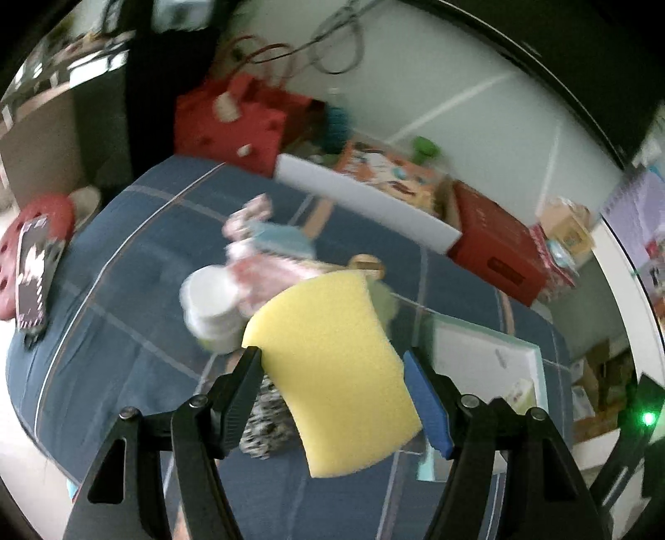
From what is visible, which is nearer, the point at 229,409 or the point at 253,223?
the point at 229,409

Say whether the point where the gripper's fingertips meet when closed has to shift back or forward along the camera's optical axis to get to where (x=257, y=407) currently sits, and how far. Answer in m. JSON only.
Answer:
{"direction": "forward", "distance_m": 0.080}

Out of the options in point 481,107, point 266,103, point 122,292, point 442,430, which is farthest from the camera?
point 481,107

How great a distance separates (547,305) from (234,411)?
39.13 inches

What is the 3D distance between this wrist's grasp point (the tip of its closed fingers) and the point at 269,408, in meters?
0.13

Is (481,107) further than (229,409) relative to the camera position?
Yes

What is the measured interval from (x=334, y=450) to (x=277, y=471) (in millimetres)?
165

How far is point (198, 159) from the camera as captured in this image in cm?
43.3

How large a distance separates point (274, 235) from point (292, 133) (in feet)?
0.98

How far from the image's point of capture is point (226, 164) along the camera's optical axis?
1.466 feet

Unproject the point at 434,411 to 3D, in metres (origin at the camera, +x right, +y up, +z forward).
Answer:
(0.035, -0.043, 0.075)

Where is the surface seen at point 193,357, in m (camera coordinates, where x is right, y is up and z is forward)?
(-0.151, -0.079, 0.244)

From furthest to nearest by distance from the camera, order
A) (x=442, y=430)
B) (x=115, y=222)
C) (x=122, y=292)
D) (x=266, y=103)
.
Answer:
(x=266, y=103) > (x=115, y=222) > (x=122, y=292) > (x=442, y=430)

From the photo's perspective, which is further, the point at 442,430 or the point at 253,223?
the point at 253,223

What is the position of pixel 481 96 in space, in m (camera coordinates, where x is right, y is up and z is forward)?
(0.402, 0.504, 0.448)

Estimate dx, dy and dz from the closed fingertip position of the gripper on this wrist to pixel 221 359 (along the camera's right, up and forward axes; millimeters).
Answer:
(-120, -47, 124)

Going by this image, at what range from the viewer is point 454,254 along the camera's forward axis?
0.56 meters

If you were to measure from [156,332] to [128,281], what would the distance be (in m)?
0.09

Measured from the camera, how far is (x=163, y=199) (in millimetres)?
340

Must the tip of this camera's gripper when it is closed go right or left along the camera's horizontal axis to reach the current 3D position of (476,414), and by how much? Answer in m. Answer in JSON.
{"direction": "right", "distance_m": 0.046}

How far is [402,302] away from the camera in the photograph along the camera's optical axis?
37.0cm

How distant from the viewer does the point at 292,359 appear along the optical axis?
0.365 ft

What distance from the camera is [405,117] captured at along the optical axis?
57.4 centimetres

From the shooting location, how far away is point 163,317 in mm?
254

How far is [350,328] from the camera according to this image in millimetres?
118

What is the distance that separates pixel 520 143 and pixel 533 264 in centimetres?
35.4

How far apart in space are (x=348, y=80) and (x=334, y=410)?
0.74 meters
